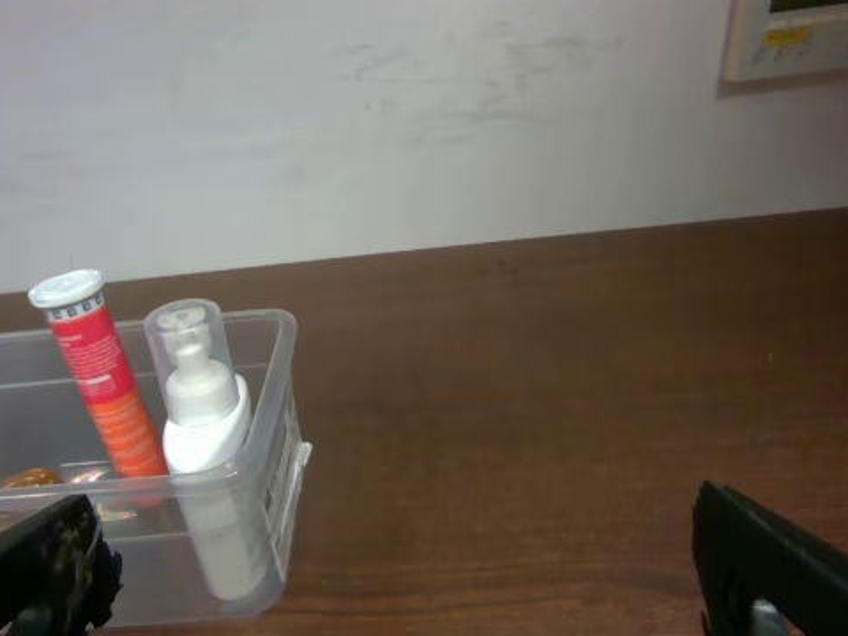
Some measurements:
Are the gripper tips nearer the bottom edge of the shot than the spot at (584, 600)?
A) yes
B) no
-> B
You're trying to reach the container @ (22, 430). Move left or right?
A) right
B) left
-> B
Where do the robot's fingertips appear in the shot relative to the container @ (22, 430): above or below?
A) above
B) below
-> B
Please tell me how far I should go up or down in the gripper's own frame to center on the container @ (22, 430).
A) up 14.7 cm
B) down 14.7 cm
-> B
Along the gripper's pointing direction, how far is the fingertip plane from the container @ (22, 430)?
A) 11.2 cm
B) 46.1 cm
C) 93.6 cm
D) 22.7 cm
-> D
